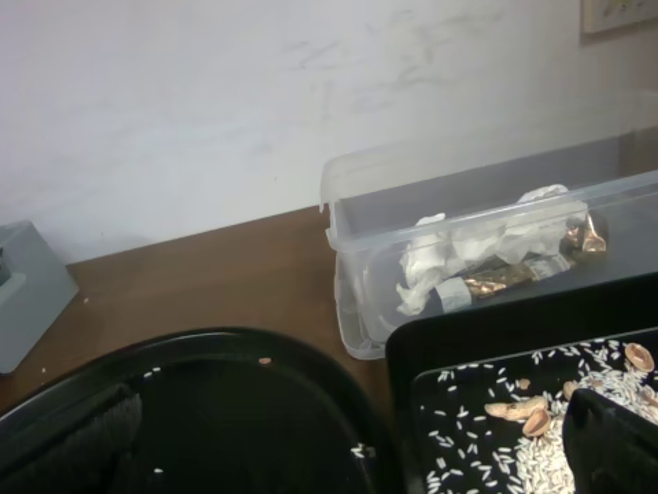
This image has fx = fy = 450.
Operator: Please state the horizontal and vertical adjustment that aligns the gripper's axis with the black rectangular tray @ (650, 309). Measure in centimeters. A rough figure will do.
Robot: 20 cm right; 9 cm down
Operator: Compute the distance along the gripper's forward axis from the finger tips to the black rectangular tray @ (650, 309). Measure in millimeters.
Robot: 185 mm
